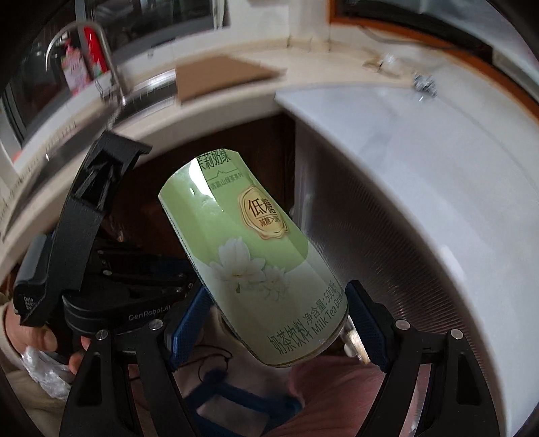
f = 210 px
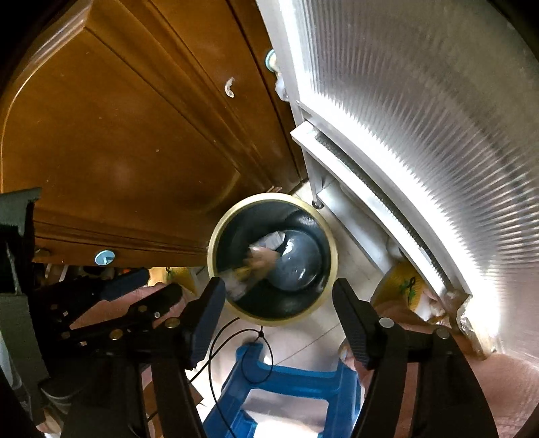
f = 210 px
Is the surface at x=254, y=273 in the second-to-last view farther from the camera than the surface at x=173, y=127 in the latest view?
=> No
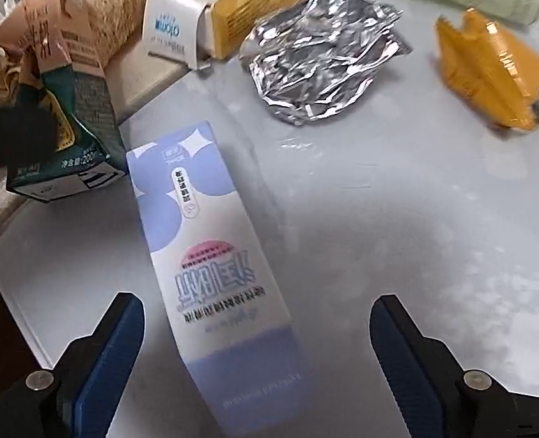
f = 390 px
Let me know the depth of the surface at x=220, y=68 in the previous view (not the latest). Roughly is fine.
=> 17 centimeters
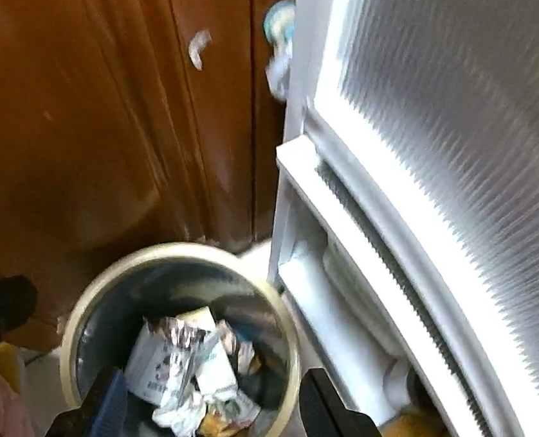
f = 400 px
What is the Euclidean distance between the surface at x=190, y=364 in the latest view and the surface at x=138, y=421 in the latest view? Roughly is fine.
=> 10 centimeters
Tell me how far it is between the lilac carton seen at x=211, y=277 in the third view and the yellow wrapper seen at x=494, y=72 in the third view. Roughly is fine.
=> 16 centimeters
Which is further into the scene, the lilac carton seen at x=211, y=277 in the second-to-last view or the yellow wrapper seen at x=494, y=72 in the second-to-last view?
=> The yellow wrapper
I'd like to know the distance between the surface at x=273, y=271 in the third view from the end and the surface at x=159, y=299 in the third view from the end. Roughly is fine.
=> 47 centimeters
